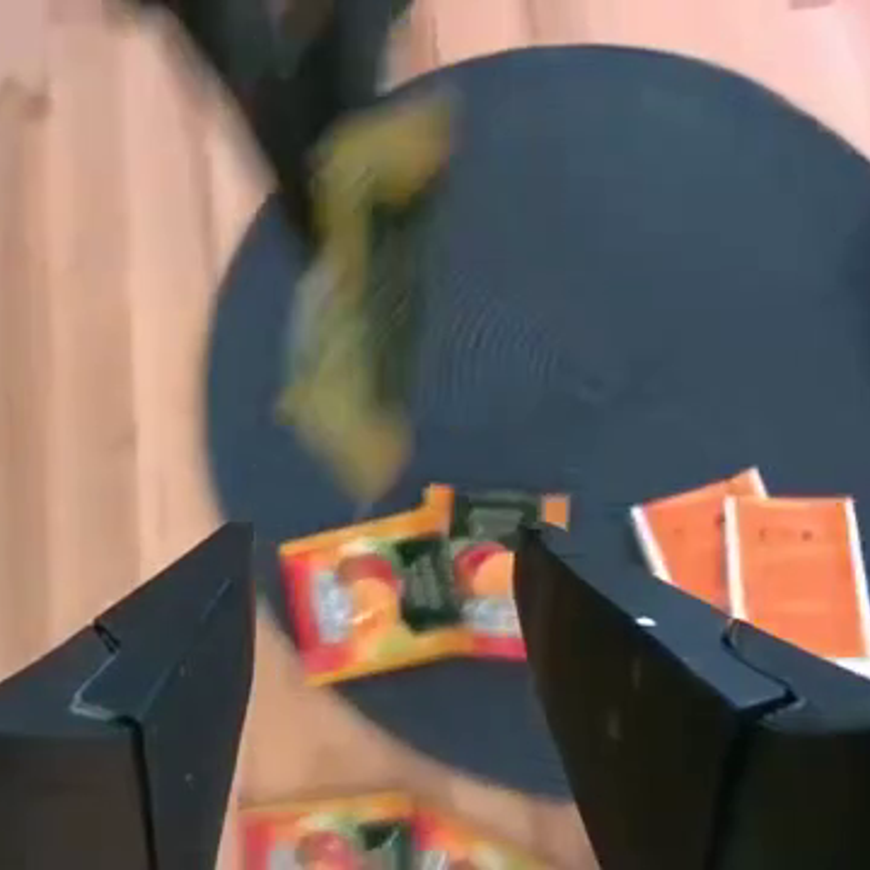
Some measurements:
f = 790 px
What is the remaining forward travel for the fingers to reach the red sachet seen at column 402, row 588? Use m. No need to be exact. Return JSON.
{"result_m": 0.21}
